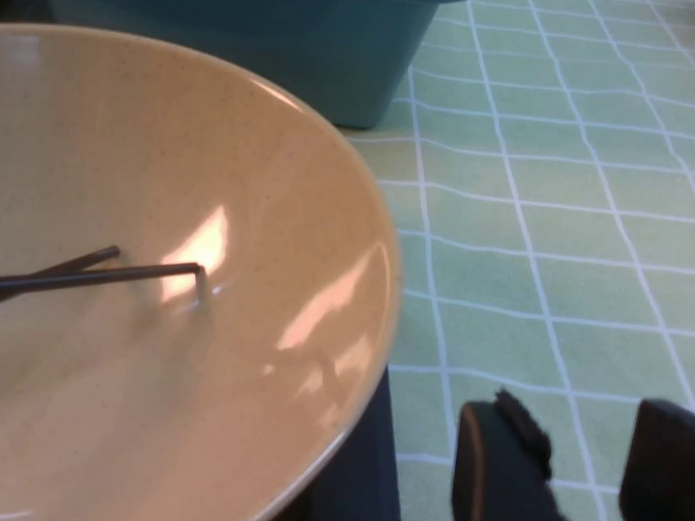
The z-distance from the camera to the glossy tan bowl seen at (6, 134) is 0.23m.
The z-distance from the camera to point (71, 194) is 0.25m.
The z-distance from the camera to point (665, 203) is 0.34m.
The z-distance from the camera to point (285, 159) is 0.22m.
